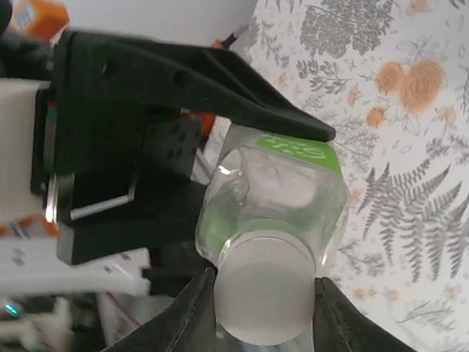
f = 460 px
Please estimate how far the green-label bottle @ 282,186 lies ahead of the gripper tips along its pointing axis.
The approach depth from the fingertips to the green-label bottle @ 282,186 is about 42 mm.
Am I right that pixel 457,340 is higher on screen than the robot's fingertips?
No.
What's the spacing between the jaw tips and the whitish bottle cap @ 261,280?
The gap between the jaw tips and the whitish bottle cap @ 261,280 is about 14 mm.
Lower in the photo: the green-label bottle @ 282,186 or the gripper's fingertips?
The gripper's fingertips are lower in the photo.
